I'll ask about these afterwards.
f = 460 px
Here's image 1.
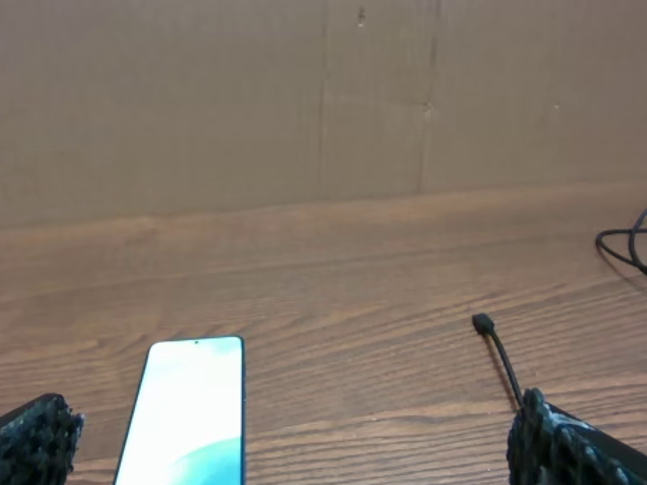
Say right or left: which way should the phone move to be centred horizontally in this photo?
right
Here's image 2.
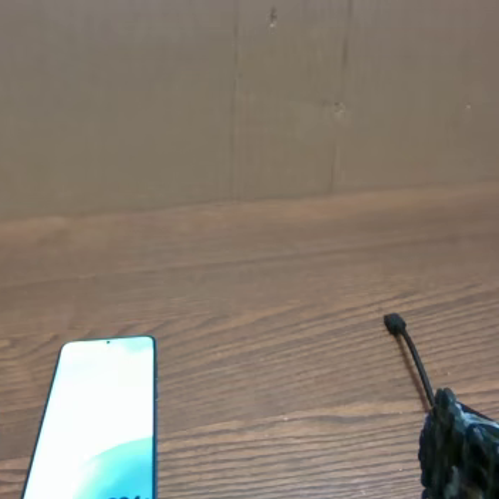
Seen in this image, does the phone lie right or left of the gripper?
left
